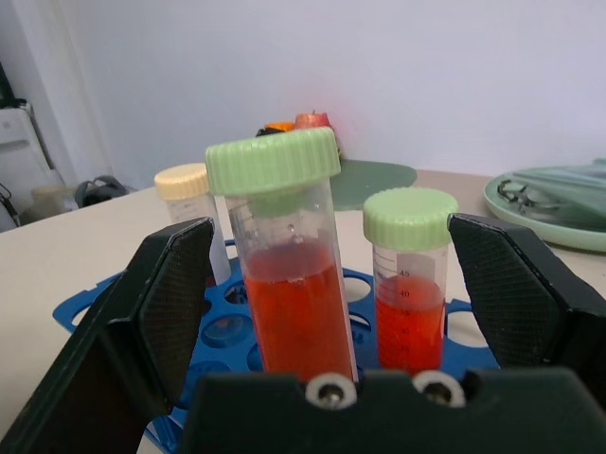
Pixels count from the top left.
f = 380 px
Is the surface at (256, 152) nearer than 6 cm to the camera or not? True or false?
False.

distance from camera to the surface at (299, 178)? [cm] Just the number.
8.6

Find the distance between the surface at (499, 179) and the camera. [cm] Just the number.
44.2

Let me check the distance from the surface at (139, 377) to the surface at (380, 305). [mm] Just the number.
107

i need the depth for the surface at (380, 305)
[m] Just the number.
0.152

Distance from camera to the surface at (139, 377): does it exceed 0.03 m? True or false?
True.

